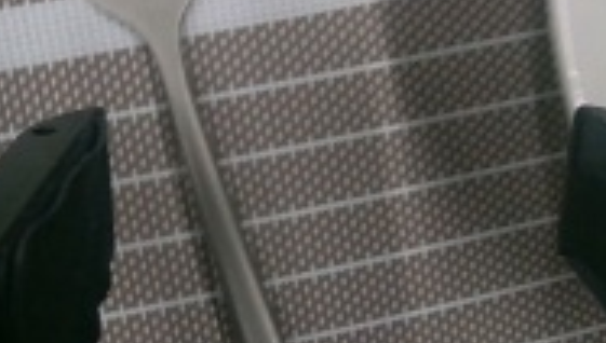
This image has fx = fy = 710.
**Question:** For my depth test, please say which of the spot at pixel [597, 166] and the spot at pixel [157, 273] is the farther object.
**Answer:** It would be the spot at pixel [157, 273].

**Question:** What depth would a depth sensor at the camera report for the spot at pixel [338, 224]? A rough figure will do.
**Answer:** Depth: 0.14 m.

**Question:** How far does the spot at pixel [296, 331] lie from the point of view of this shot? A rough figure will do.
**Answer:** 0.14 m or so.

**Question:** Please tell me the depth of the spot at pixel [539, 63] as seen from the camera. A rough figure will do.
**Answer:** Somewhere near 0.14 m.

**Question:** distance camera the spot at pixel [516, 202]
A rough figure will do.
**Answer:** I'd estimate 0.15 m.

